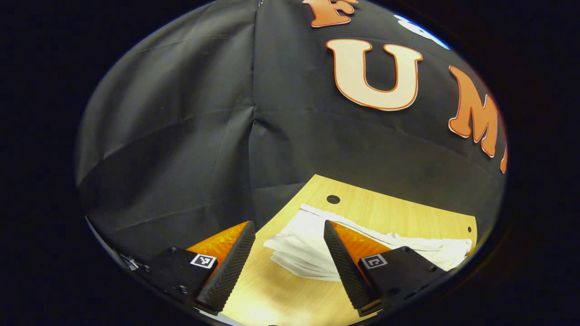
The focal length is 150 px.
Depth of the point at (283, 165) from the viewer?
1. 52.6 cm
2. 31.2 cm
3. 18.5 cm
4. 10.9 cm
1
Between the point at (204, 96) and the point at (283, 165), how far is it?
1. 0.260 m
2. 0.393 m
2
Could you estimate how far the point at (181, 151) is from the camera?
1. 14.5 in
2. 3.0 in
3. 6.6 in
1
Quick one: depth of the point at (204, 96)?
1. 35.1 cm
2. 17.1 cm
1
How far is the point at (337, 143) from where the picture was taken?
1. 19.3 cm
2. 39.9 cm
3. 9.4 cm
2
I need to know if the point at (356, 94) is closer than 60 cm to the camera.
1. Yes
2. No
1
